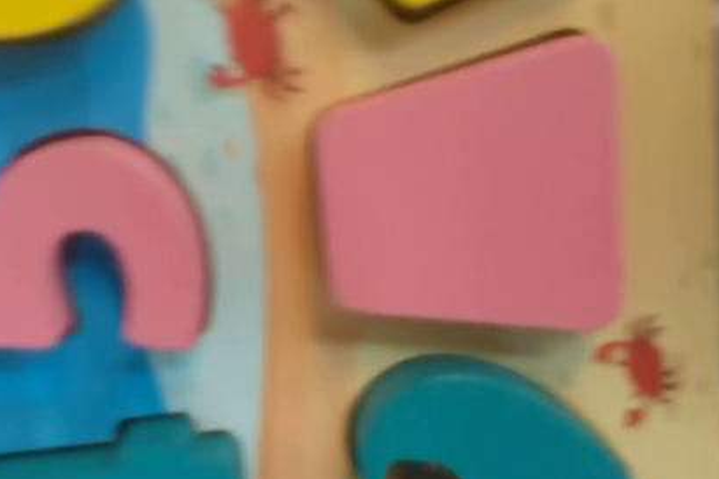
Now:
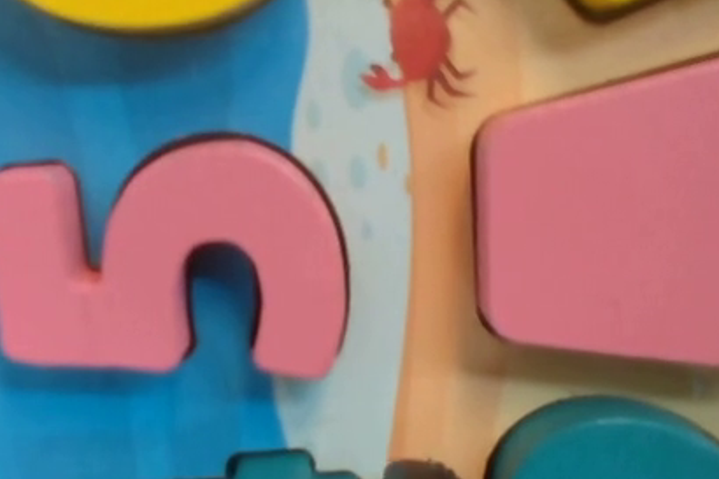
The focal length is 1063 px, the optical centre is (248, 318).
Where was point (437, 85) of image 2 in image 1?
[273, 81]
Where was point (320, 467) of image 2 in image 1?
[199, 428]
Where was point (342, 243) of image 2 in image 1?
[200, 228]
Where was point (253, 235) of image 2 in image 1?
[116, 225]
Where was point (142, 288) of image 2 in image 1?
[16, 278]
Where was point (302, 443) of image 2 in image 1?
[181, 406]
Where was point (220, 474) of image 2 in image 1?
[108, 438]
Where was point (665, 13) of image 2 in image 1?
[478, 5]
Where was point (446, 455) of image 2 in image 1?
[309, 412]
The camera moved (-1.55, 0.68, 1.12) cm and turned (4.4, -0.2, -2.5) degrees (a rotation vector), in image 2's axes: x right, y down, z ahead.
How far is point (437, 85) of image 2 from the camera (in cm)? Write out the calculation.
Match in image 1: (273, 81)
Lens distortion: small
Without the rotation = (273, 81) rotated by (-4.4, 0.2, 2.5) degrees = (285, 167)
Disparity in x = 285 - 437 = -152 px
Pixels from centre = 285 - 248 = 37 px
Depth = (focal length · move right - pixels from centre · move ahead) / disparity = (1063 · (-1.55) - 37 · 1.12) / (-152) = (-1647.65 - 41.44) / (-152) = -1689.09 / (-152) = 11.1 cm
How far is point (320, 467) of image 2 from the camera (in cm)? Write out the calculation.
Match in image 1: (199, 428)
Lens distortion: small
Without the rotation = (199, 428) rotated by (-4.4, 0.2, 2.5) degrees = (196, 509)
Disparity in x = 196 - 320 = -124 px
Pixels from centre = 196 - 248 = -52 px
Depth = (focal length · move right - pixels from centre · move ahead) / disparity = (1063 · (-1.55) - (-52) · 1.12) / (-124) = (-1647.65 - (-58.24)) / (-124) = -1589.41 / (-124) = 12.8 cm
